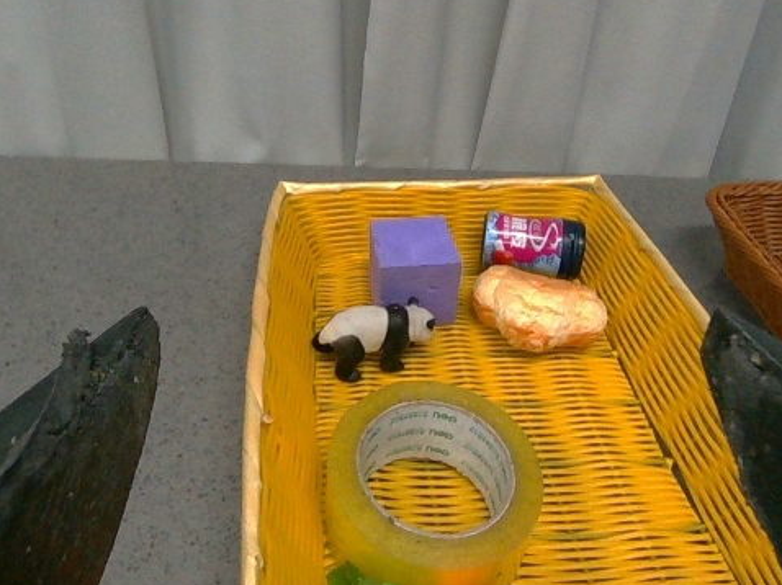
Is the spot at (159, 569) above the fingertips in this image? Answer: No.
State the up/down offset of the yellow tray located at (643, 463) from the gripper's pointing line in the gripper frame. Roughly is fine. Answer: I'd say 267 mm down.
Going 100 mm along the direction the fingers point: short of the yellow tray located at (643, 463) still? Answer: Yes
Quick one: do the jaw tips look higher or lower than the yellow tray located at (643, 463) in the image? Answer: In the image, the jaw tips appear higher than the yellow tray located at (643, 463).
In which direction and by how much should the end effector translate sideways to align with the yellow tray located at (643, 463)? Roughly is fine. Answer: Looks like 162 mm right.
